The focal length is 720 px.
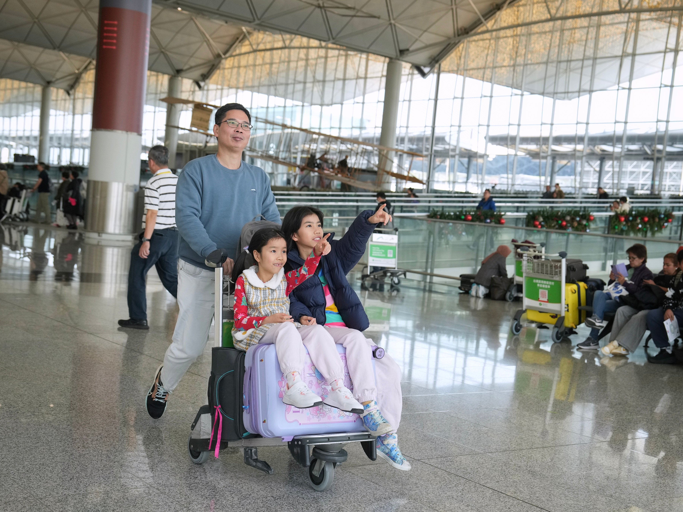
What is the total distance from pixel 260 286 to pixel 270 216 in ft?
2.12

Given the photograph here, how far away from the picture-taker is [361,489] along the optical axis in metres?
3.23

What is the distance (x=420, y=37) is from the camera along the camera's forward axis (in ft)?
97.5

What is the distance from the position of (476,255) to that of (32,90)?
44691 millimetres

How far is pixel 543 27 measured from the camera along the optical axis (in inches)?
1150

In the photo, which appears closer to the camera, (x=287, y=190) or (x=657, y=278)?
(x=657, y=278)

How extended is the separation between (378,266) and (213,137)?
29033 millimetres

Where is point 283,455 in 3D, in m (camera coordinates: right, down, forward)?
(-0.29, 1.01, 3.65)

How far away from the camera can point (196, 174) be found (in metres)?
3.61

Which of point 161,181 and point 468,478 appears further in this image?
point 161,181

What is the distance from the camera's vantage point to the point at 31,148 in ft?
164

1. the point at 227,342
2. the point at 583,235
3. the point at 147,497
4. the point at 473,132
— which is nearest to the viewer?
the point at 147,497

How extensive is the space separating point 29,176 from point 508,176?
62.4 feet

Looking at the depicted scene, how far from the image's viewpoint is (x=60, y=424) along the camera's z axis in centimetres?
380

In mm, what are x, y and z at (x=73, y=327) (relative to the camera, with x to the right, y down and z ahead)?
(-2373, 632, 6405)

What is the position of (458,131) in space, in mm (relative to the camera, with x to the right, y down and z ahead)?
(5241, -5567, 32312)

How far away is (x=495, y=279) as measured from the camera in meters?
11.3

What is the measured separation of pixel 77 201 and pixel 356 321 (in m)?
16.3

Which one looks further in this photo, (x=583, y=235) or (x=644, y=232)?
(x=644, y=232)

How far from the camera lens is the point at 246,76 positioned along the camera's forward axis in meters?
39.4

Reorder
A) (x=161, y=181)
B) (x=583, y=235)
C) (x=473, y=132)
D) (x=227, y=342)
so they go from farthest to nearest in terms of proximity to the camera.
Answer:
(x=473, y=132) > (x=583, y=235) > (x=161, y=181) > (x=227, y=342)

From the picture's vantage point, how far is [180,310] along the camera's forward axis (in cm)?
377

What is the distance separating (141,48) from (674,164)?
2021 centimetres
